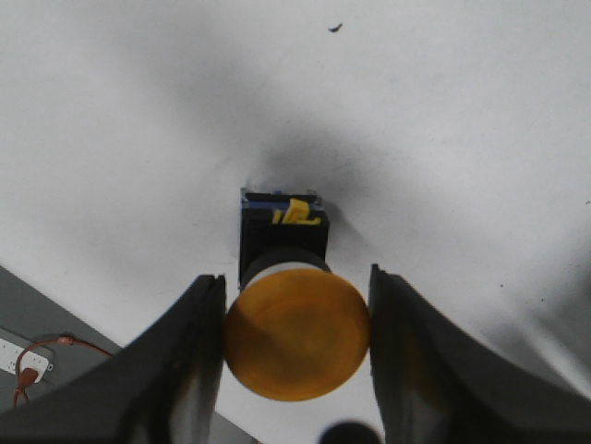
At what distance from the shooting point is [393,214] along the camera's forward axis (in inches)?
7.25

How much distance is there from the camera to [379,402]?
0.115 metres

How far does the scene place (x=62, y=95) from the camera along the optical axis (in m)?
0.165

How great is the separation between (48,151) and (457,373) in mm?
162

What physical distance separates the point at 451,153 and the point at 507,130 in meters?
0.022

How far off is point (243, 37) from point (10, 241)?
124 mm

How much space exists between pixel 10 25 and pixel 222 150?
3.26 inches

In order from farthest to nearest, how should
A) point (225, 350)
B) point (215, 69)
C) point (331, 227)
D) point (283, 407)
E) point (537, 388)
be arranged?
1. point (283, 407)
2. point (331, 227)
3. point (215, 69)
4. point (225, 350)
5. point (537, 388)

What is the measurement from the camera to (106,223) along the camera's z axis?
0.597 ft

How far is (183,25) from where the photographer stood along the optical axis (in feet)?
0.521

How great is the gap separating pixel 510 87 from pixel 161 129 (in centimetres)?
13.1

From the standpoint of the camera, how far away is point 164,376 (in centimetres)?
7.2

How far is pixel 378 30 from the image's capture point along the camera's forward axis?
16.1 centimetres

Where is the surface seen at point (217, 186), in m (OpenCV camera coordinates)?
(-0.031, -0.006, 0.178)

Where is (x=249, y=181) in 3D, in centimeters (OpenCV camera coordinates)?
(-1.8, -0.8, 17.8)

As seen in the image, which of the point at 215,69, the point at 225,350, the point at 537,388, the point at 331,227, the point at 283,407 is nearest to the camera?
the point at 537,388

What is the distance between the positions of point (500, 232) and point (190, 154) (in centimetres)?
12.9

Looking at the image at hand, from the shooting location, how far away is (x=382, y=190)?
18.1cm

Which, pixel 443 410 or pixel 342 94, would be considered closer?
pixel 443 410

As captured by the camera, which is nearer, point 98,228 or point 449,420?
point 449,420

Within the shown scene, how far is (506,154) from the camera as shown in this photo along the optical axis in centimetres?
17.8

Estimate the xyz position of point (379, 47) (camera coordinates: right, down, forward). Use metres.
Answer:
(0.030, -0.055, 0.163)
